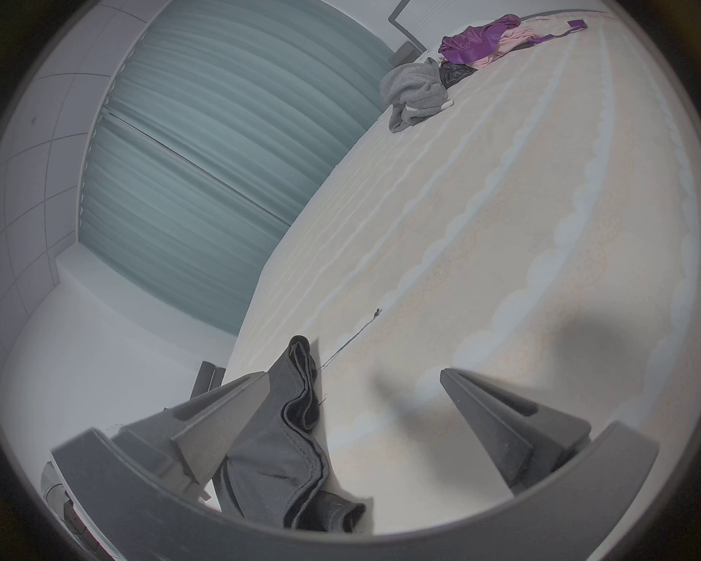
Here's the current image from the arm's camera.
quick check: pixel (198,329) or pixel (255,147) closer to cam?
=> pixel (255,147)
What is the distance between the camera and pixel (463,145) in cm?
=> 16.9
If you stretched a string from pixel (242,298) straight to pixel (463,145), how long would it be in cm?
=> 212.1
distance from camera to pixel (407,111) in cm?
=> 31.5
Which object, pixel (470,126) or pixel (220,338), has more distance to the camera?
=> pixel (220,338)
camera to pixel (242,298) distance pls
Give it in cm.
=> 183.3
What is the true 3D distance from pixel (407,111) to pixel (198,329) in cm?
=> 261.0
